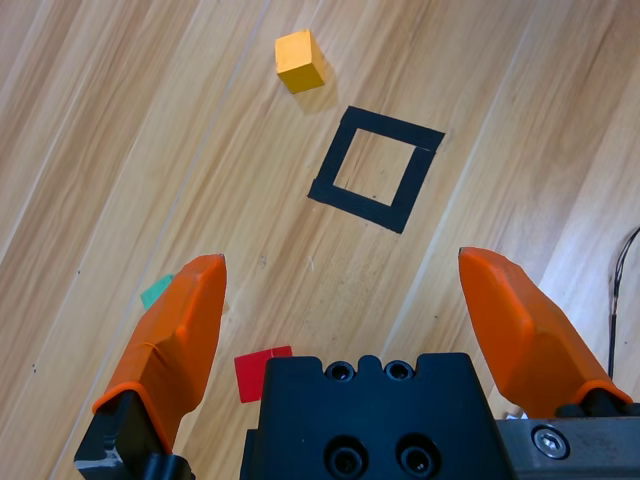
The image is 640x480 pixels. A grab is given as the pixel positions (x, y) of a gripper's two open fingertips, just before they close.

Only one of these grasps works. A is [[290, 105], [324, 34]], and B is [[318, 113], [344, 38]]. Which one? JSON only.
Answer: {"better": "A", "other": "slips"}

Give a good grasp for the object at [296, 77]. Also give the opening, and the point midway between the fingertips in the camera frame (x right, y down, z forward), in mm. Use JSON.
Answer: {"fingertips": [[272, 79], [339, 52]], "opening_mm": 77, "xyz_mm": [-15, -187, 414]}

